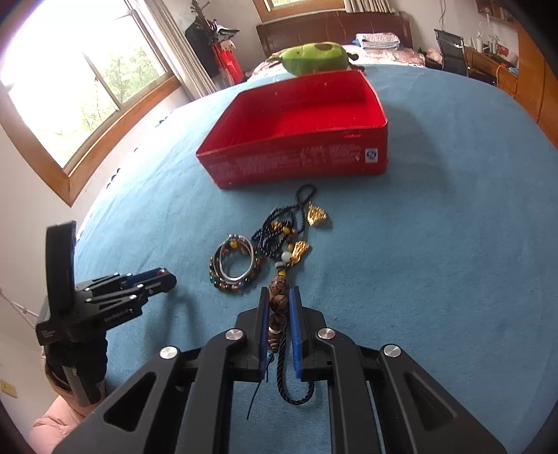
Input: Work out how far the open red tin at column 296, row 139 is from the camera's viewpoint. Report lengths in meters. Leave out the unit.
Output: 0.216
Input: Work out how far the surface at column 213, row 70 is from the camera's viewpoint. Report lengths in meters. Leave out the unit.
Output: 1.712
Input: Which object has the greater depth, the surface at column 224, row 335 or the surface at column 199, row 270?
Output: surface at column 199, row 270
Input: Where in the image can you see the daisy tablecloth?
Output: Not in this picture
